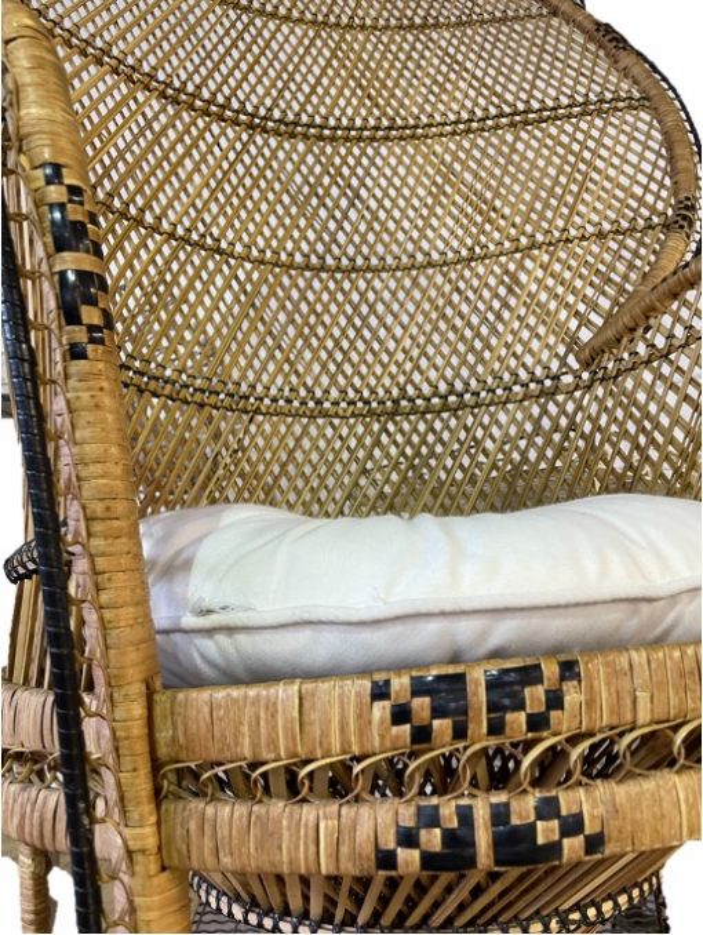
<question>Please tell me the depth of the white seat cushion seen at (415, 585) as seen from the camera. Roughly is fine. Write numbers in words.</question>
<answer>one hundred nine centimetres</answer>
